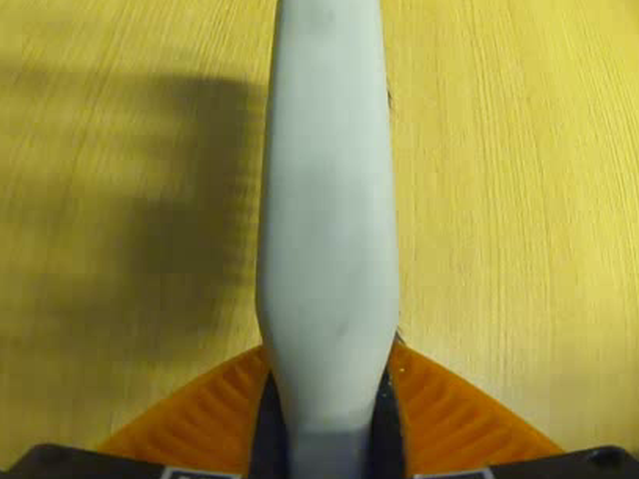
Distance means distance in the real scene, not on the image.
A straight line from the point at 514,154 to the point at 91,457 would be 11 in long.
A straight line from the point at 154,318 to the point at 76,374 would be 2 in long.
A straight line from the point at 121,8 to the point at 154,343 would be 9 in long.
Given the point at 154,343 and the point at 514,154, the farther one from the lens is the point at 514,154.
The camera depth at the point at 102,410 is 8 in.
